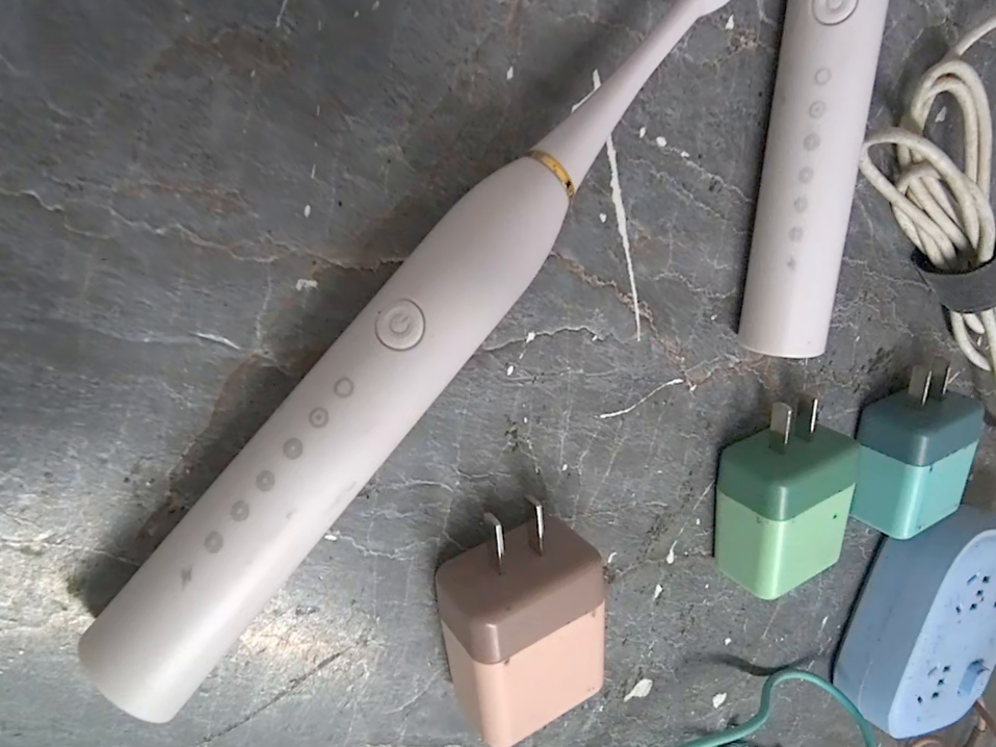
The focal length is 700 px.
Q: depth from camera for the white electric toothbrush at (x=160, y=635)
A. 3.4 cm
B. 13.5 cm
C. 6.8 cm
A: B
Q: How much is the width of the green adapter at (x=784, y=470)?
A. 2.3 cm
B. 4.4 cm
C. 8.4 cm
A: B
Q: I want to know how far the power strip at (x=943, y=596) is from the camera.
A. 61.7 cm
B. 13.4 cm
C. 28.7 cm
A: C
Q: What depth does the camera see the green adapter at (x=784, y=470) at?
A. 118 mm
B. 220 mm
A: B
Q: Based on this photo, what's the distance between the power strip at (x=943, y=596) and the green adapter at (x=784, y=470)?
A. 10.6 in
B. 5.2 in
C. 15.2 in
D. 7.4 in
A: B
